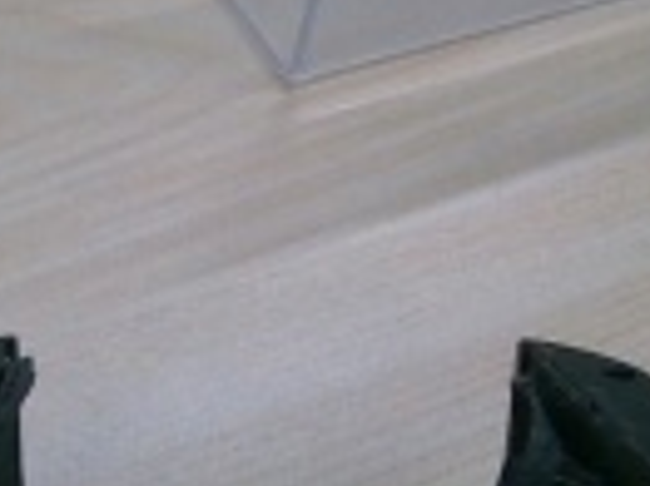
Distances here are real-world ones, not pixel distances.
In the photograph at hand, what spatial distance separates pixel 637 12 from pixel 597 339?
0.286 ft

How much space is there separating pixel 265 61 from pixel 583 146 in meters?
0.060

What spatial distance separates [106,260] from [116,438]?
0.106ft

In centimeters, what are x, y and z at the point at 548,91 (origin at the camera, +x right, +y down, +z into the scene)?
(4.1, -2.8, 21.6)

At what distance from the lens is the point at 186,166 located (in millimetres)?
186

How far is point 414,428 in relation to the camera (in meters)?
0.162

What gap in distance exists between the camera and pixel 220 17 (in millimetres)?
211

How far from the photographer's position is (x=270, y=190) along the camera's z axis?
0.187 m

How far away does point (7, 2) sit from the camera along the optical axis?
0.663 feet

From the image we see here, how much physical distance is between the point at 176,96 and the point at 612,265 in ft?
0.266

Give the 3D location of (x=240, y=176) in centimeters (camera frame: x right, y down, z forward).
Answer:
(-1.5, -1.1, 18.7)

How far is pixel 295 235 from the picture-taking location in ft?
0.595

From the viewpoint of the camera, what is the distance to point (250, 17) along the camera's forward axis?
210mm

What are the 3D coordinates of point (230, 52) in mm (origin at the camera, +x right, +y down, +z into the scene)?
(-18, -35, 206)

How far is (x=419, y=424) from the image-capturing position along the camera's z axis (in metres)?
0.162

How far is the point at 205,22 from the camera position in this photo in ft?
0.688

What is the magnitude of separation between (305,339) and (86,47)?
7.2 centimetres
